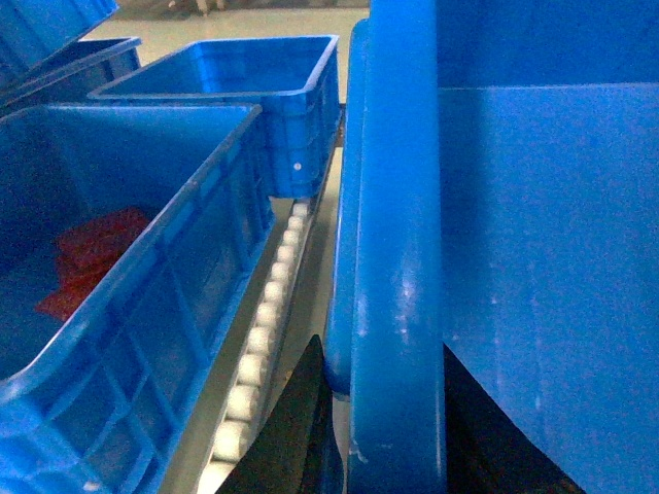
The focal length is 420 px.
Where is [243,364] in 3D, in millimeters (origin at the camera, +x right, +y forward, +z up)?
(-91, 397, -105)

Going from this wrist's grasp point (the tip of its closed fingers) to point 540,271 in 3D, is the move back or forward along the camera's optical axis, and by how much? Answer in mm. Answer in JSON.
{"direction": "forward", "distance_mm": 134}

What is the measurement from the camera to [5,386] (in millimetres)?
184

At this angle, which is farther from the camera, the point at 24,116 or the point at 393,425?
the point at 24,116

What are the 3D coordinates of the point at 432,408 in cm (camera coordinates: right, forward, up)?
(1.5, 6.4, -2.3)

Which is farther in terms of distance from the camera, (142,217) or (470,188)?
(142,217)

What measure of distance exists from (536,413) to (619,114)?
0.633 feet

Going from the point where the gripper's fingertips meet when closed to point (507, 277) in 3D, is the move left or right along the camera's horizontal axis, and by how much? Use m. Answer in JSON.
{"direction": "right", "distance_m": 0.087}

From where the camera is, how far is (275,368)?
16.74 inches

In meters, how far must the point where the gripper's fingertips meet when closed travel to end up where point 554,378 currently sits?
0.159

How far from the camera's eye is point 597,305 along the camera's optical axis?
0.740 ft

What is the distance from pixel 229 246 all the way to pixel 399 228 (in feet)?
1.252

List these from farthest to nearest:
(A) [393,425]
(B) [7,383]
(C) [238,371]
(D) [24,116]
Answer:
(D) [24,116] → (C) [238,371] → (B) [7,383] → (A) [393,425]

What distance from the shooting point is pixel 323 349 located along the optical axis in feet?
0.300

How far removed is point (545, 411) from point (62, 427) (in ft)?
0.805

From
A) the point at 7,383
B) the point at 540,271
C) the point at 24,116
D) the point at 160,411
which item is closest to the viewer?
the point at 7,383

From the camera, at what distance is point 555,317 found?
0.737ft

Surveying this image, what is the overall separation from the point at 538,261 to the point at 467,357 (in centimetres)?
7.0

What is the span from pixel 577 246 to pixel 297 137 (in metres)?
0.404

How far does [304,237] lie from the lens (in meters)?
0.575

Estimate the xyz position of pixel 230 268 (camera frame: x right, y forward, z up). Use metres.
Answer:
(-0.115, 0.440, -0.013)

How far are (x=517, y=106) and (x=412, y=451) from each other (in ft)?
0.866

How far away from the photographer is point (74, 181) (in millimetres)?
586

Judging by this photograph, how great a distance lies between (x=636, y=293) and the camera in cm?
22.7

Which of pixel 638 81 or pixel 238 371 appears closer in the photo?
pixel 638 81

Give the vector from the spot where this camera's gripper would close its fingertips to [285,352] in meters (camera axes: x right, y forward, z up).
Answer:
(-0.067, 0.360, -0.085)

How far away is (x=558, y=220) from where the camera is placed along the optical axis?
0.243 metres
